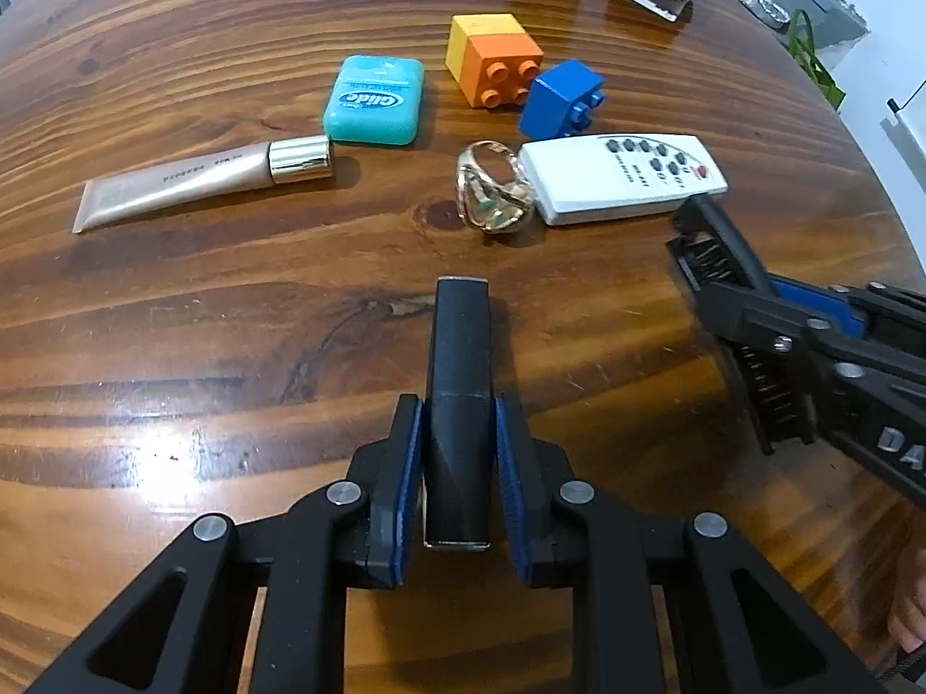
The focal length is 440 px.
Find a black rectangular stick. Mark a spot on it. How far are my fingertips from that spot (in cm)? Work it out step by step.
Where the fingertips would meet: at (452, 410), depth ~ 13.1 cm
Black rectangular stick: at (460, 351), depth ~ 12.1 cm
Forward = object depth - fingertip depth = 12.1 - 13.1 = -1.0 cm
Right of the fingertips ~ 0.2 cm
Down from the fingertips ~ -1.9 cm
Distance = sqrt(forward**2 + right**2 + down**2) = sqrt((-1.0)**2 + 0.2**2 + (-1.9)**2) = 2.2 cm
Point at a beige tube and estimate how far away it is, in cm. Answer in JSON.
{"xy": [203, 178], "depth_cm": 15.0}
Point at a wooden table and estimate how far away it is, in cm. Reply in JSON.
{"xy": [174, 333], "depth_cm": 13.6}
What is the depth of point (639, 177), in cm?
17.4
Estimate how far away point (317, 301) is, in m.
0.148
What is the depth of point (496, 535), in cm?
12.2
